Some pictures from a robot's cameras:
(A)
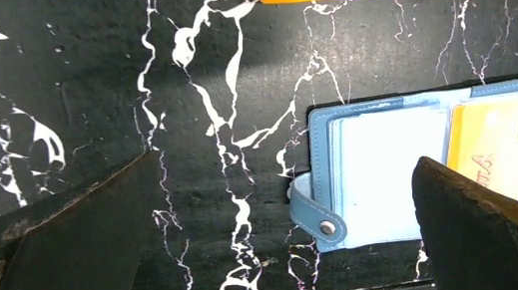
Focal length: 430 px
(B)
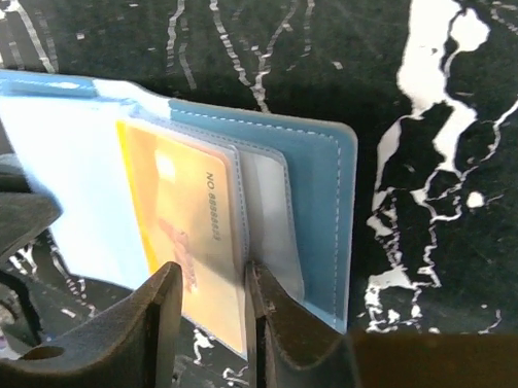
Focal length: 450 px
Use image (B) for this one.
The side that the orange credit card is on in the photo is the left.
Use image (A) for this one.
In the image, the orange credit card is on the right.
